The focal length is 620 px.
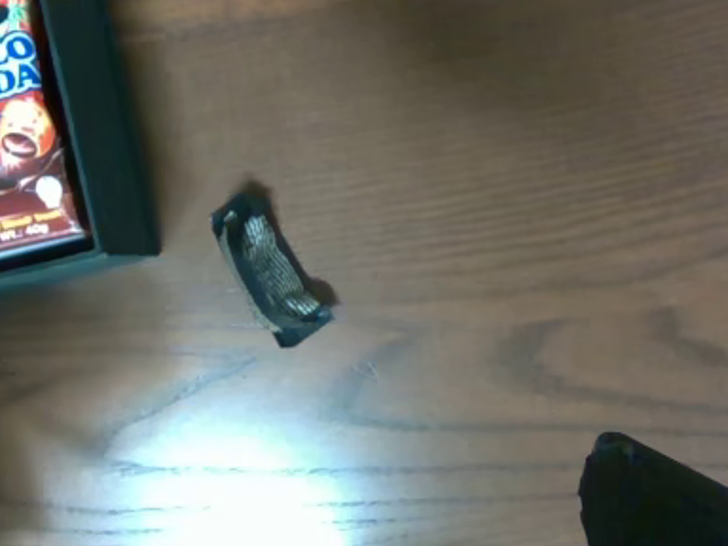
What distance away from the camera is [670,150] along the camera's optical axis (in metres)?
0.337

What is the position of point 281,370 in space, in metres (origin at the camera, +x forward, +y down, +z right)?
(0.332, 0.053, -0.046)

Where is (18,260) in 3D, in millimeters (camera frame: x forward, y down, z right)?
(249, -5, -150)

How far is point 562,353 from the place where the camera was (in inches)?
13.29

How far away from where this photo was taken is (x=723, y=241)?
339 millimetres

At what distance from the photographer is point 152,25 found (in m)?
0.325

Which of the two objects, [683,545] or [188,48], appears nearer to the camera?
[683,545]

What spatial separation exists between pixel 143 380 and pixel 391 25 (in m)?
0.235

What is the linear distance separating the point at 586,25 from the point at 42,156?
27.8cm

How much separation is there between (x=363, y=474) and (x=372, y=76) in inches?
8.40

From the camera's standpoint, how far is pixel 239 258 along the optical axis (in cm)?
31.4

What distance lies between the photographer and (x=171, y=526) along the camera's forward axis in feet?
1.086

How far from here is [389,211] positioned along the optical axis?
33.2cm

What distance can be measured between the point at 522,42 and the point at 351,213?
0.126 metres

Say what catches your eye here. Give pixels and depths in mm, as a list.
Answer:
- container [120,129]: 304 mm

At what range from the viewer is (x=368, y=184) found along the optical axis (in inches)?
13.06
